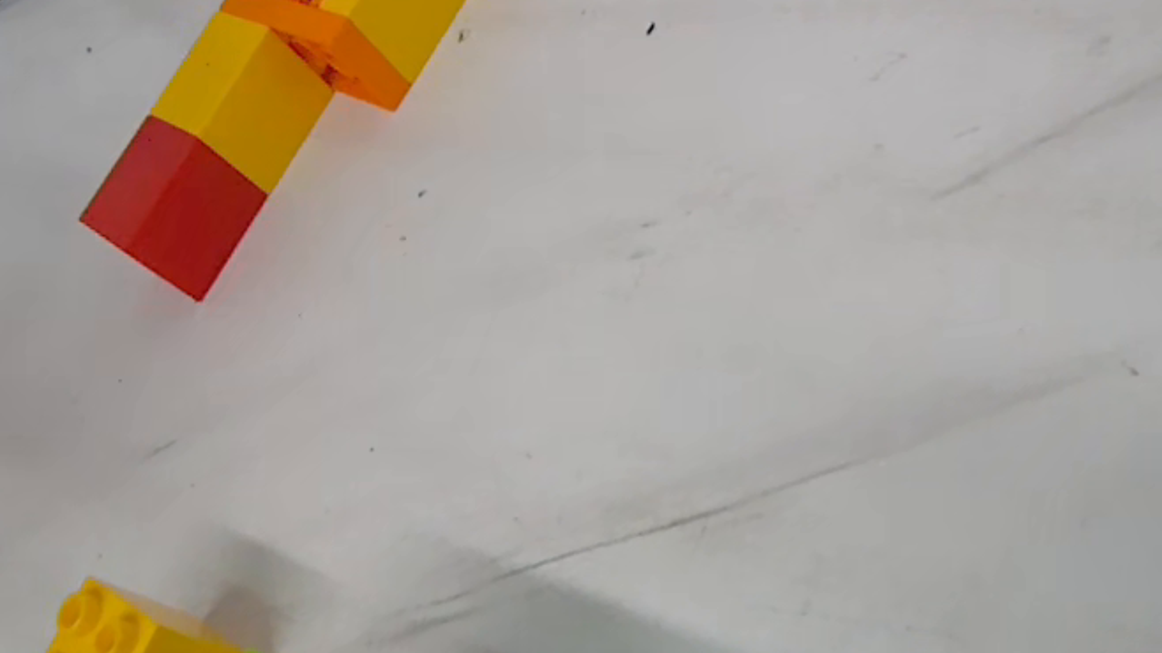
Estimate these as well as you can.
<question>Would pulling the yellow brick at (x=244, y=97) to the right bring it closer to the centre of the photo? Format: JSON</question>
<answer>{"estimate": "yes"}</answer>
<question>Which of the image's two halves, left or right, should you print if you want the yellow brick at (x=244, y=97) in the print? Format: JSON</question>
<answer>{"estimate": "left"}</answer>
